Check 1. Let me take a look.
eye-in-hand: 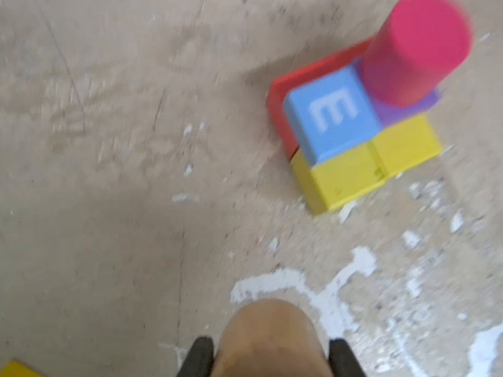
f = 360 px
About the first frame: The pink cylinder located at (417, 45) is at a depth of 11 cm.
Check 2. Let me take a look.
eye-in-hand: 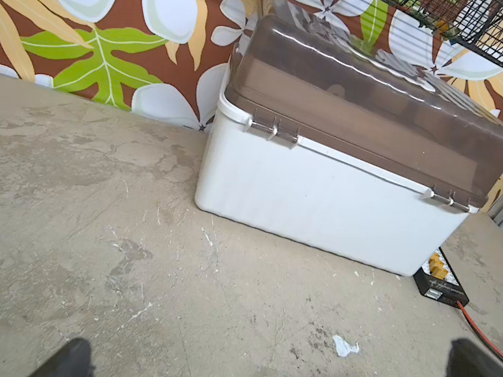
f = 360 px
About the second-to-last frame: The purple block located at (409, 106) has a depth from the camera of 14 cm.
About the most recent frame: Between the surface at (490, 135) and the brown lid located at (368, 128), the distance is 13 cm.
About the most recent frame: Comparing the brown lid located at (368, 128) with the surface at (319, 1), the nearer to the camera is the brown lid located at (368, 128).
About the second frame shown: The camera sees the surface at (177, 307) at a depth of 33 cm.
